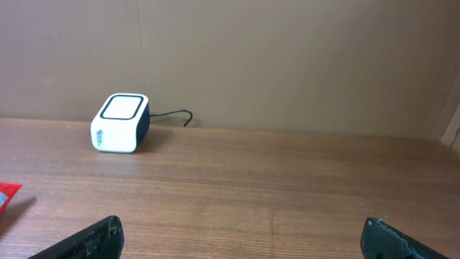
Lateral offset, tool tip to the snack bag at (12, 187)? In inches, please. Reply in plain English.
To line the gripper up with the snack bag at (12, 187), it needs to move 12.7 inches left.
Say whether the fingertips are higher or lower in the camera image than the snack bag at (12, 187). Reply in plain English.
The fingertips are lower in the camera image.
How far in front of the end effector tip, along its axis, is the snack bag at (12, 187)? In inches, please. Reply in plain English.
The forward offset of the snack bag at (12, 187) from the gripper's fingertips along the approach axis is 8.3 inches.
